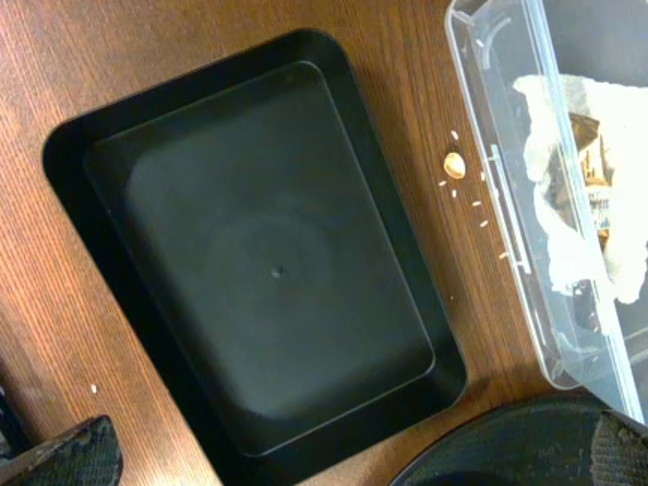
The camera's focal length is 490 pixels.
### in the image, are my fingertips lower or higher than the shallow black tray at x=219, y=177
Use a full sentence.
In the image, the fingertips appear lower than the shallow black tray at x=219, y=177.

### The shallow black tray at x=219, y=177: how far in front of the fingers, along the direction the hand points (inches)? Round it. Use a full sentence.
Ignoring sideways offset, the shallow black tray at x=219, y=177 is ahead of the fingertips along the tool axis by 10 in.

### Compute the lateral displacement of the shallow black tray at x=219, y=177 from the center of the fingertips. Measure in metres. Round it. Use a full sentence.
Laterally, the shallow black tray at x=219, y=177 lies away from the gripper tips by 0.09 m left.

